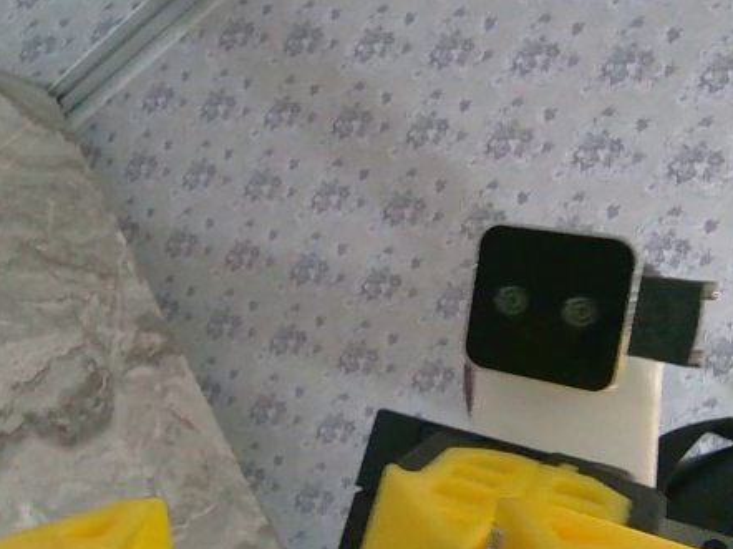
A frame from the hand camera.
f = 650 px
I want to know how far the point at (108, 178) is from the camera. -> Maybe 0.834 m.
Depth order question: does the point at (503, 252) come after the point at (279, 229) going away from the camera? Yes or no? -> no
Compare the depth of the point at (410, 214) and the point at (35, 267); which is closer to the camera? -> It's the point at (35, 267).
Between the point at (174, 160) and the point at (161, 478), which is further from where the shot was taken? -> The point at (174, 160), I'd say.
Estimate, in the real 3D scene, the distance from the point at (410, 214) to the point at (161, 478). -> Roughly 0.372 m.
